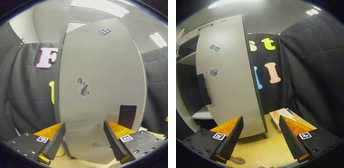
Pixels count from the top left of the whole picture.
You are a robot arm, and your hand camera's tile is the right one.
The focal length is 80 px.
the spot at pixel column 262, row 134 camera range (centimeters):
50.1
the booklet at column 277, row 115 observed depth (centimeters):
62.8
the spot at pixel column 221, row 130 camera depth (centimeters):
7.8
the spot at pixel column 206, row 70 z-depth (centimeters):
26.2
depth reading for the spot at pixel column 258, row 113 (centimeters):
37.2
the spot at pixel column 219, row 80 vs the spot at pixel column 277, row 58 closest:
spot at pixel column 219, row 80
